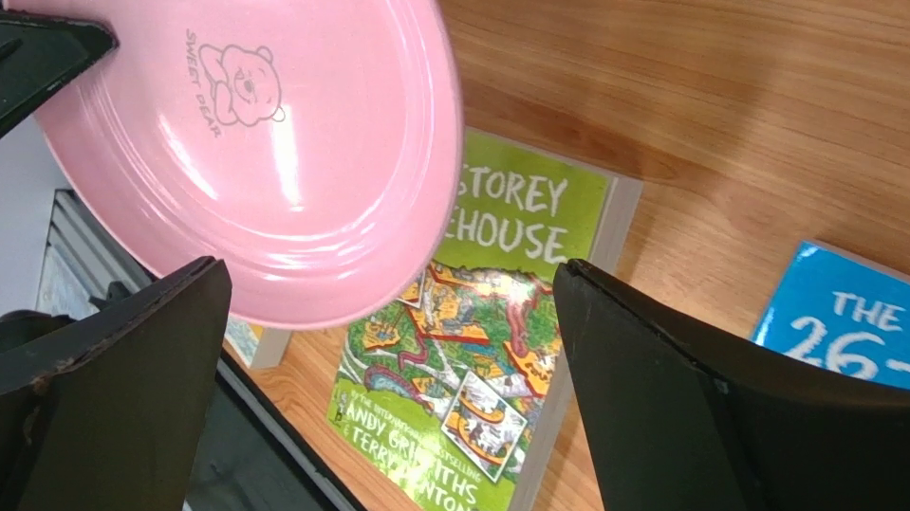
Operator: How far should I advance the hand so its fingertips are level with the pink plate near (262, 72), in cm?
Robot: 9.8cm.
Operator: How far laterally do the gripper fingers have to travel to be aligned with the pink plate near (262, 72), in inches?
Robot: 1.9in to the left.
